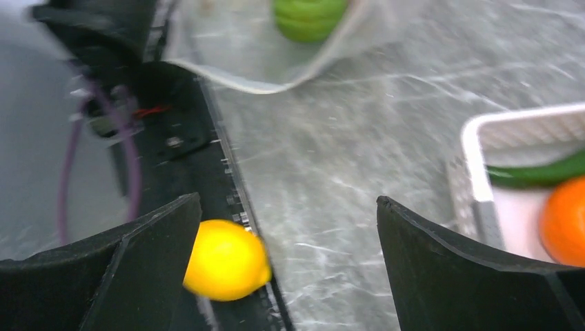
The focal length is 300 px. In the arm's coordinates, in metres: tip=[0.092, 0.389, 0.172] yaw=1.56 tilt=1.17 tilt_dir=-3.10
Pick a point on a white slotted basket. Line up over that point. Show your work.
White slotted basket: pixel (529, 137)
Going straight down, the gripper lands at: (314, 229)
Error right in the image ≈ 0.195 m
Error up in the image ≈ 0.073 m
Image right, in the arm's axes = (cos(yaw), sin(yaw)) = (cos(1.56), sin(1.56)) = (0.011, 1.000)
Image up, in the arm's axes = (-sin(yaw), cos(yaw)) = (-1.000, 0.011)
Move = error right × image right + error up × image up = 0.195 × (0.011, 1.000) + 0.073 × (-1.000, 0.011) = (-0.071, 0.196) m
Target = tip + move = (0.092, 0.389) + (-0.071, 0.196) = (0.021, 0.585) m
Length of the move = √((-0.071)² + 0.196²) = 0.208 m
Lined up before the move (within 0.02 m)? 0.208 ≥ 0.02, so no
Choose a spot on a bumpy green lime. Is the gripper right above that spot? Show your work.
Bumpy green lime: pixel (308, 18)
Going straight down, the gripper lands at: (314, 229)
Error right in the image ≈ 0.005 m
Error up in the image ≈ 0.179 m
Image right, in the arm's axes = (cos(yaw), sin(yaw)) = (cos(1.56), sin(1.56)) = (0.011, 1.000)
Image up, in the arm's axes = (-sin(yaw), cos(yaw)) = (-1.000, 0.011)
Move = error right × image right + error up × image up = 0.005 × (0.011, 1.000) + 0.179 × (-1.000, 0.011) = (-0.179, 0.007) m
Target = tip + move = (0.092, 0.389) + (-0.179, 0.007) = (-0.087, 0.396) m
Length of the move = √((-0.179)² + 0.007²) = 0.179 m
Lined up (within 0.02 m)? 0.179 ≥ 0.02, so no
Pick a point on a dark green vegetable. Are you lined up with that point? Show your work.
Dark green vegetable: pixel (543, 176)
Going straight down, the gripper lands at: (314, 229)
Error right in the image ≈ 0.208 m
Error up in the image ≈ 0.041 m
Image right, in the arm's axes = (cos(yaw), sin(yaw)) = (cos(1.56), sin(1.56)) = (0.011, 1.000)
Image up, in the arm's axes = (-sin(yaw), cos(yaw)) = (-1.000, 0.011)
Move = error right × image right + error up × image up = 0.208 × (0.011, 1.000) + 0.041 × (-1.000, 0.011) = (-0.039, 0.208) m
Target = tip + move = (0.092, 0.389) + (-0.039, 0.208) = (0.053, 0.597) m
Length of the move = √((-0.039)² + 0.208²) = 0.212 m
Lined up (within 0.02 m)? 0.212 ≥ 0.02, so no
